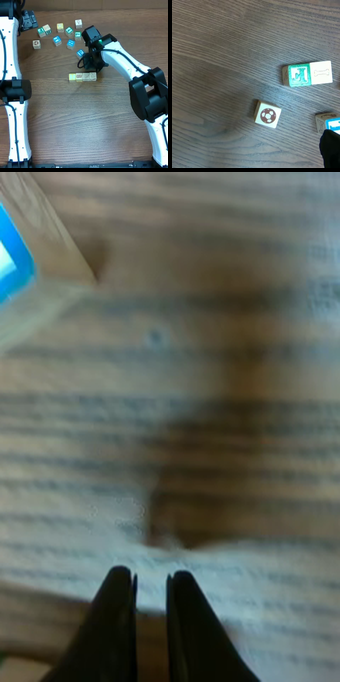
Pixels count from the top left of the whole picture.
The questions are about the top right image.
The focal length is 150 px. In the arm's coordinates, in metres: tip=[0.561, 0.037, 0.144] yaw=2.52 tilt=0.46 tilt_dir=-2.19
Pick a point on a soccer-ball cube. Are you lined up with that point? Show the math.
Soccer-ball cube: pixel (266, 114)
Going straight down, the gripper lands at: (238, 105)
Offset right in the picture ~ 0.040 m
Offset up in the picture ~ -0.008 m
Picture right, in the arm's axes = (cos(yaw), sin(yaw)) = (cos(2.52), sin(2.52)) = (-0.813, 0.582)
Picture up, in the arm's axes = (-sin(yaw), cos(yaw)) = (-0.582, -0.813)
Move = offset right * picture right + offset up * picture up = 0.040 * (-0.813, 0.582) + (-0.008) * (-0.582, -0.813) = (-0.028, 0.030) m
Target = tip + move = (0.561, 0.037) + (-0.028, 0.030) = (0.533, 0.067) m
Distance to move = sqrt((-0.028)**2 + 0.030**2) = 0.041 m
Lined up (within 0.02 m)? 0.041 >= 0.02, so no
